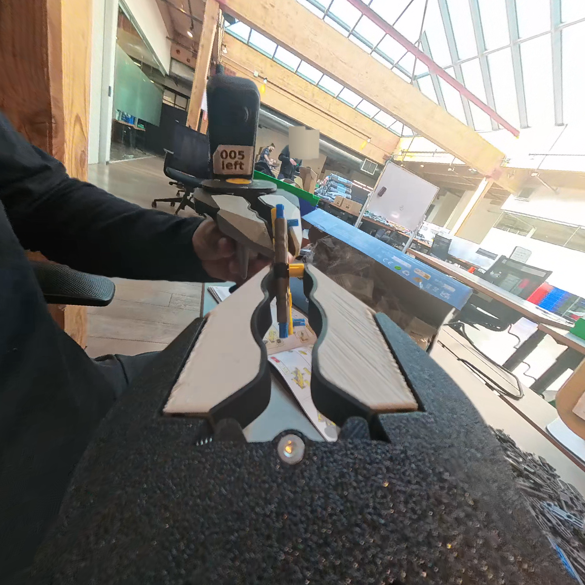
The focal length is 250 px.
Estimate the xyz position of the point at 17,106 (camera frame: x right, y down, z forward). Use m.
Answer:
(-0.593, -0.401, 0.529)

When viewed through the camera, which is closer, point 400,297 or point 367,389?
point 367,389

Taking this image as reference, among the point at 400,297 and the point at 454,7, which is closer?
the point at 400,297

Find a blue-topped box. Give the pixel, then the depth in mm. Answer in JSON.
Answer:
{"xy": [389, 259], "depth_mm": 404}

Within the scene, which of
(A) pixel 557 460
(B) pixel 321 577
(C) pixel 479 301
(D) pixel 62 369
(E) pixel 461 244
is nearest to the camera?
(B) pixel 321 577

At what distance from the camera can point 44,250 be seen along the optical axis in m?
0.301

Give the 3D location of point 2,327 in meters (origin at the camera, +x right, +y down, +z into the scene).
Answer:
(-0.190, 0.023, 0.161)

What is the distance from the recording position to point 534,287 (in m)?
2.233

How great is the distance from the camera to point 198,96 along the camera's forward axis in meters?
4.078

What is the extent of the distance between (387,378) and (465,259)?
17.348 feet

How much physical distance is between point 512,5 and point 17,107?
23.225 feet

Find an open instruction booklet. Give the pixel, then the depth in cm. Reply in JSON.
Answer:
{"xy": [297, 373], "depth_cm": 32.3}

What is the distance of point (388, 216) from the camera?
322.9cm

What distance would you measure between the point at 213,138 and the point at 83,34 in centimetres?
72.1

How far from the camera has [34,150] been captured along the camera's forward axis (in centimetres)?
27.7

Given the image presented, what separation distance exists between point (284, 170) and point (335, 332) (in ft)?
11.016

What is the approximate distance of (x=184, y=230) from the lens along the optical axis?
286mm

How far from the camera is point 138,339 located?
1.171 metres

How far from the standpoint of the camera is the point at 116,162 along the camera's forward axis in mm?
4590
